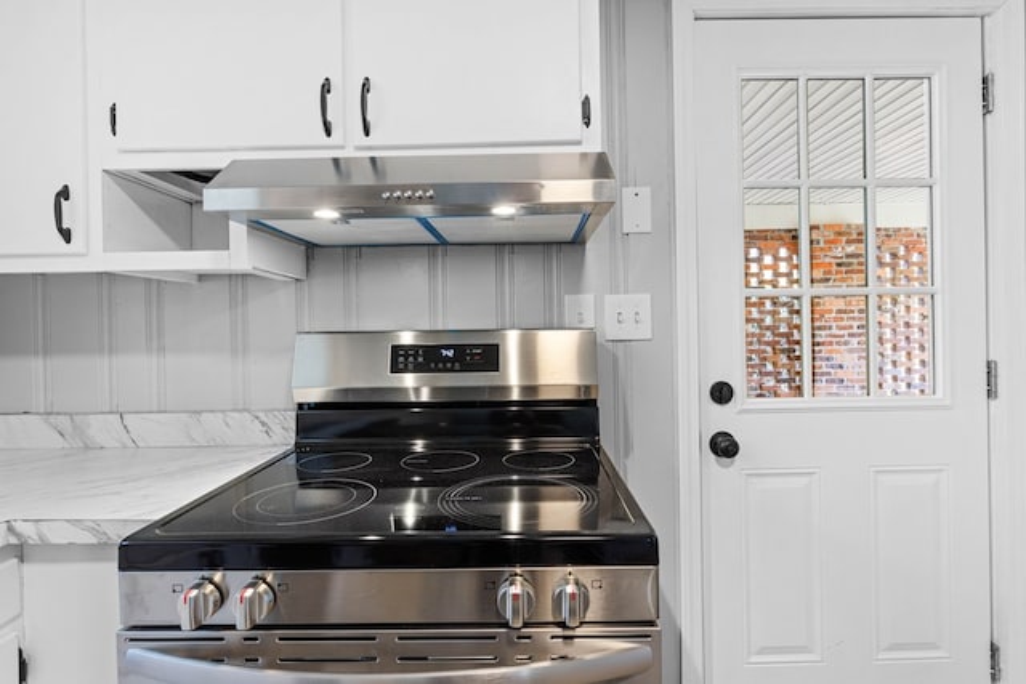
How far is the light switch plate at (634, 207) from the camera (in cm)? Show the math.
Edge pixels: (635, 186), (637, 234)
True size ~ 12.7 cm
Apparent size = sqrt((637 - 635)**2 + (234 - 186)**2) = 48 px
Focal length ~ 630 px
Depth = focal length * true size / apparent size = 630 * 12.7 / 48 = 166.7 cm
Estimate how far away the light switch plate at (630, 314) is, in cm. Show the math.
Edge pixels: (603, 318), (652, 318)
True size ~ 13.1 cm
Apparent size = 652 - 603 = 49 px
Depth = focal length * true size / apparent size = 630 * 13.1 / 49 = 168.4 cm
